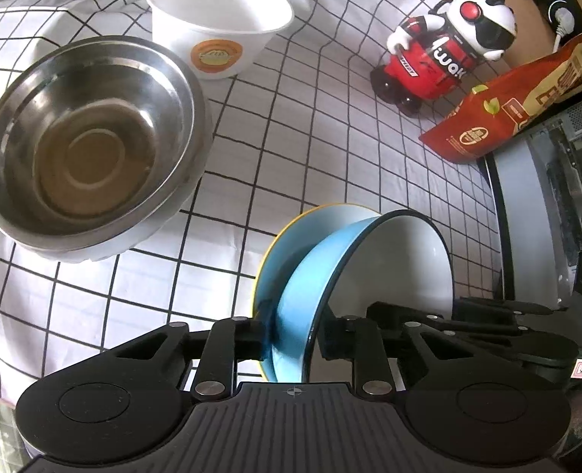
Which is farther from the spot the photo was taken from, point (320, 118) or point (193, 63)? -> Point (320, 118)
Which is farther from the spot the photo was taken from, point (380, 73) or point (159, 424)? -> Point (380, 73)
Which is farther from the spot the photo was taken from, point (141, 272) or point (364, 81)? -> Point (364, 81)
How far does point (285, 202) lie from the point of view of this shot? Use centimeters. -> 25.5 centimetres
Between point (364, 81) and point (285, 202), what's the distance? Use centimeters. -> 25.3 centimetres
